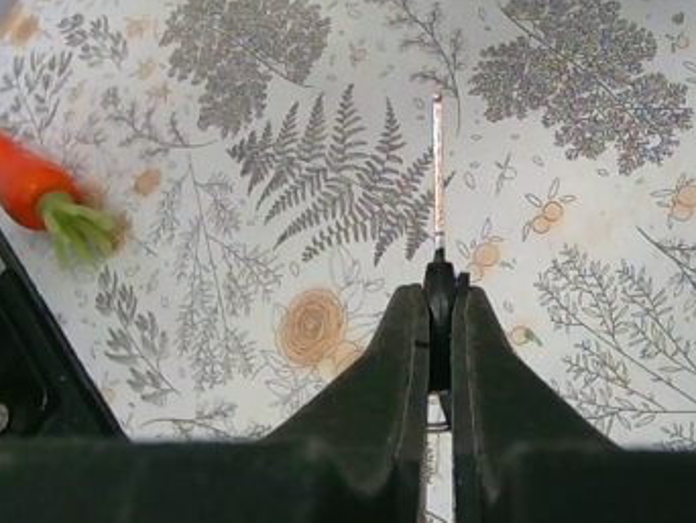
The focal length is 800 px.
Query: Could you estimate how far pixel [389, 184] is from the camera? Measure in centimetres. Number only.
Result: 41.3
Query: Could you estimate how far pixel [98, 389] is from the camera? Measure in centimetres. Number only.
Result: 48.7
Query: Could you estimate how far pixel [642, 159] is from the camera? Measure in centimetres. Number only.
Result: 33.9
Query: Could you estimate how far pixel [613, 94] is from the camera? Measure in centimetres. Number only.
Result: 35.7
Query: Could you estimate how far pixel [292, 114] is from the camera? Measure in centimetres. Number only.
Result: 47.1
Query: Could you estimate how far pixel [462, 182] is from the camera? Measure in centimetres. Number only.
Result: 38.8
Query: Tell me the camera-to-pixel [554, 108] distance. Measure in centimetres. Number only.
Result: 37.2
